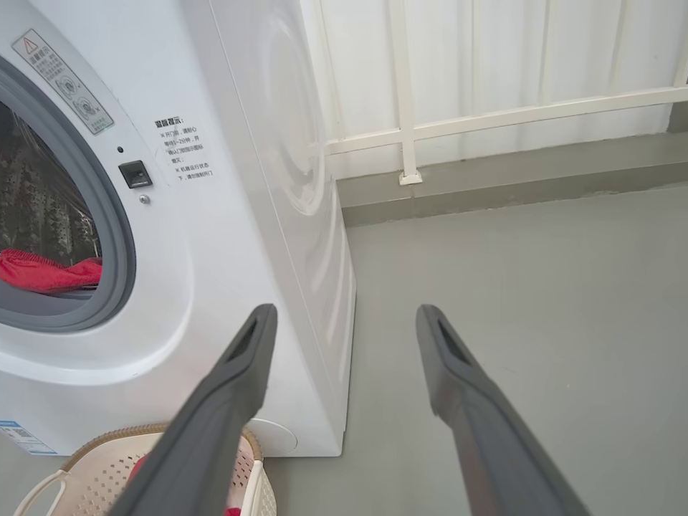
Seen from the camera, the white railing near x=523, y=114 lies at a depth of 99.6 cm.
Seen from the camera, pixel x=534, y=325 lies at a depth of 65.1 cm.
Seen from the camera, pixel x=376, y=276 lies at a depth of 86.1 cm.
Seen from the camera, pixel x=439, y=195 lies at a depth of 101.4 cm.
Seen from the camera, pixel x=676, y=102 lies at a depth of 102.2 cm.
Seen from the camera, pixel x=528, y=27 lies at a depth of 91.6 cm.
